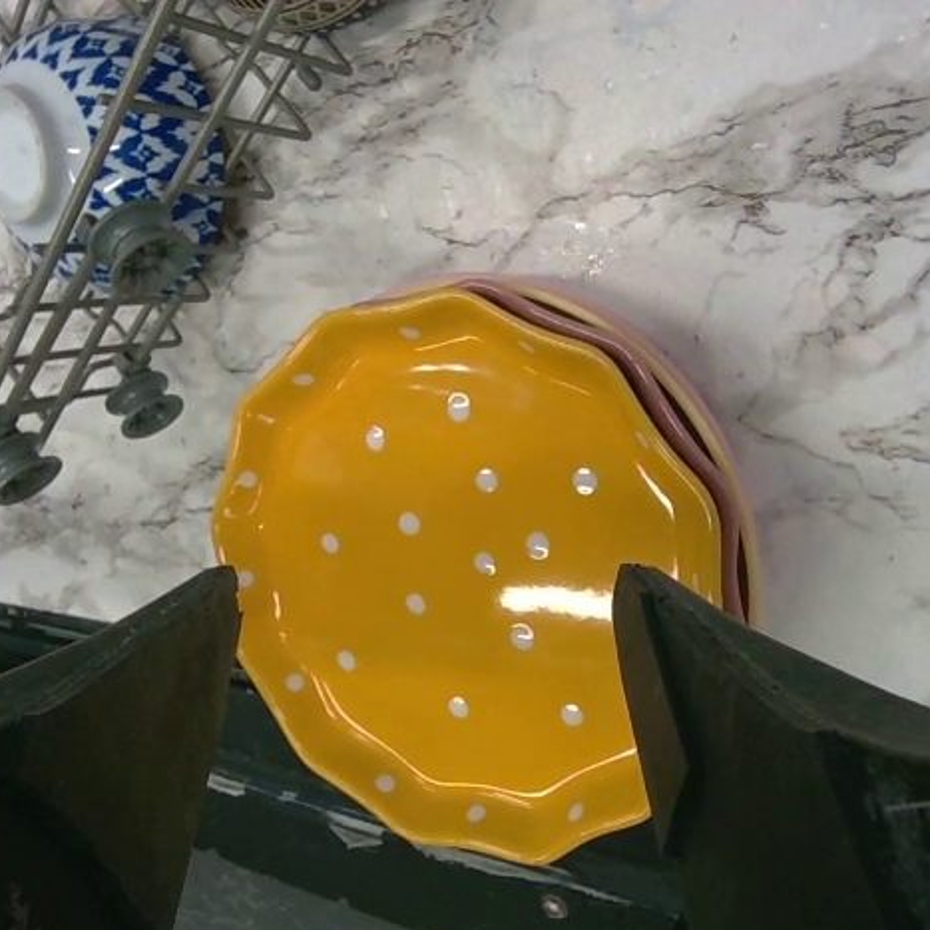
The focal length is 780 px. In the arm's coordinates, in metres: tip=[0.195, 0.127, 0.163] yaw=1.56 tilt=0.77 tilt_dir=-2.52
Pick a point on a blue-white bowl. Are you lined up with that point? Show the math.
Blue-white bowl: at (36, 120)
Going straight down, the gripper lands at: (615, 465)
Gap right in the image ≈ -0.214 m
Gap up in the image ≈ 0.115 m
Image right, in the arm's axes = (cos(yaw), sin(yaw)) = (cos(1.56), sin(1.56)) = (0.011, 1.000)
Image up, in the arm's axes = (-sin(yaw), cos(yaw)) = (-1.000, 0.011)
Move = gap right × image right + gap up × image up = -0.214 × (0.011, 1.000) + 0.115 × (-1.000, 0.011) = (-0.117, -0.213) m
Target = tip + move = (0.195, 0.127) + (-0.117, -0.213) = (0.078, -0.086) m
Length of the move = √((-0.117)² + (-0.213)²) = 0.243 m
Lined up (within 0.02 m)? 0.243 ≥ 0.02, so no
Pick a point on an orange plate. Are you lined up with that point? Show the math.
Orange plate: at (447, 476)
Going straight down, the gripper lands at: (615, 465)
Gap right in the image ≈ -0.060 m
Gap up in the image ≈ -0.011 m
Image right, in the arm's axes = (cos(yaw), sin(yaw)) = (cos(1.56), sin(1.56)) = (0.011, 1.000)
Image up, in the arm's axes = (-sin(yaw), cos(yaw)) = (-1.000, 0.011)
Move = gap right × image right + gap up × image up = -0.060 × (0.011, 1.000) + (-0.011) × (-1.000, 0.011) = (0.010, -0.060) m
Target = tip + move = (0.195, 0.127) + (0.010, -0.060) = (0.205, 0.067) m
Length of the move = √(0.010² + (-0.060)²) = 0.061 m
Lined up (within 0.02 m)? 0.061 ≥ 0.02, so no
